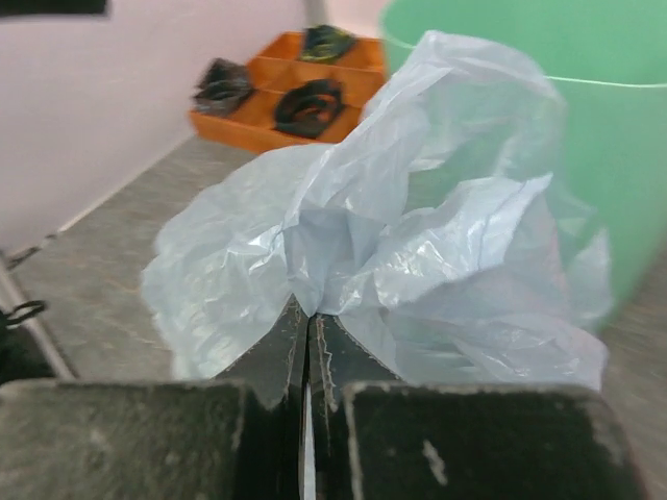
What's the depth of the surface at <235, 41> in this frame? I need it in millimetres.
It's about 811 mm away.

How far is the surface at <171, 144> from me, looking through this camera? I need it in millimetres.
Depth: 801 mm.

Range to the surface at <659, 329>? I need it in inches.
The depth is 15.4 in.

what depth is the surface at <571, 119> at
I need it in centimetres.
Depth: 22.6 cm.

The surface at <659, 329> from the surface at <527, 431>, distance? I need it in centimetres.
About 44.7 cm apart.

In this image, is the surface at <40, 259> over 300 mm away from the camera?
Yes

